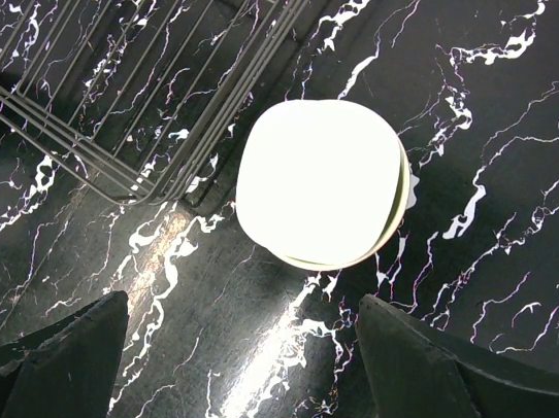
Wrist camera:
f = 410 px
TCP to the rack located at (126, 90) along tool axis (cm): 30.0
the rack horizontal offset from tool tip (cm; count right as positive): -11.3
